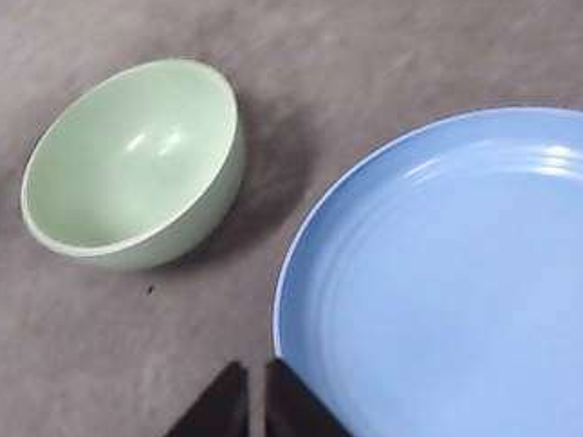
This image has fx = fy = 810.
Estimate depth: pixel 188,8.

59.5 centimetres

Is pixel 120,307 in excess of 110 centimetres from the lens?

nope

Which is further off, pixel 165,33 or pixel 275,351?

pixel 165,33

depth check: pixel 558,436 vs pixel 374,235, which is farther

pixel 374,235

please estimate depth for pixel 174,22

59.2 centimetres

